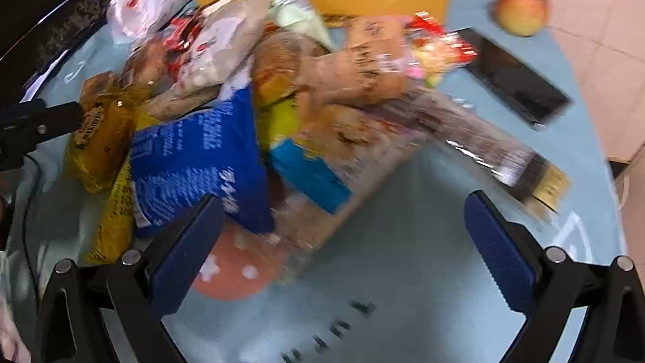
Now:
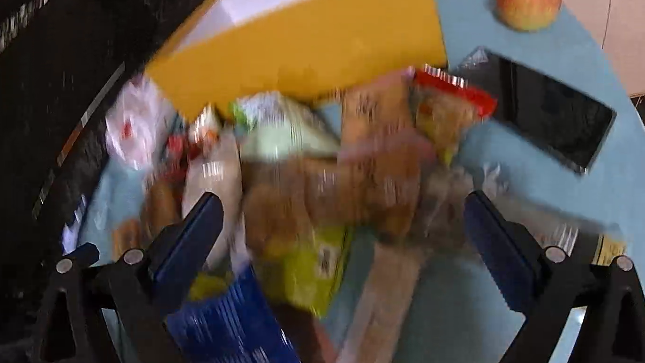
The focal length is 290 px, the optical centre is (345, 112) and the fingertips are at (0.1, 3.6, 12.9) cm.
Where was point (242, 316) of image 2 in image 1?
[225, 130]
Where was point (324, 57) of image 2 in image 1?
out of view
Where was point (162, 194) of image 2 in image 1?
[156, 49]
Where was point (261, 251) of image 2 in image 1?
[257, 88]
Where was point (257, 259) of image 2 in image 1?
[253, 90]
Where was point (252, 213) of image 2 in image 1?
[265, 52]
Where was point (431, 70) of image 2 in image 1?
[430, 19]
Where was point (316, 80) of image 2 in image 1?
[333, 1]
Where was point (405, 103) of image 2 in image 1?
[404, 34]
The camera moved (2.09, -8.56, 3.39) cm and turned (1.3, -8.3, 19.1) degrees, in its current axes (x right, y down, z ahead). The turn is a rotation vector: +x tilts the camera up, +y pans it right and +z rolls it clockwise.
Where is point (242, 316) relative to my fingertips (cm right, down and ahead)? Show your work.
In image 1: (225, 130)
Lens distortion: too large to triangulate
Estimated depth ≈ 13.3 cm
Right of the camera ≈ -6.1 cm
Down from the camera ≈ 12.1 cm
Offset = (right, down, depth) − fingertips = (-6.1, 12.1, 13.3) − (0.1, 3.6, 12.9) = (-6.2, 8.5, 0.4) cm
If I closed now, would that point be between the fingertips? no
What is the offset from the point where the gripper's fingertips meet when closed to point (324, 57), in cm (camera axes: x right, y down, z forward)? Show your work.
In image 1: out of view, so can't triangulate
Estimated depth ≈ 25.7 cm
Right of the camera = (x − centre x) × depth / focal length = (324 − 345) × 25.7 / 290 = -1.9 cm
Down from the camera = (y − centre y) × depth / focal length = (57 − 112) × 25.7 / 290 = -4.9 cm
Offset = (right, down, depth) − fingertips = (-1.9, -4.9, 25.7) − (0.1, 3.6, 12.9) = (-2.0, -8.5, 12.8) cm
If I closed now, would that point be between the fingertips? no
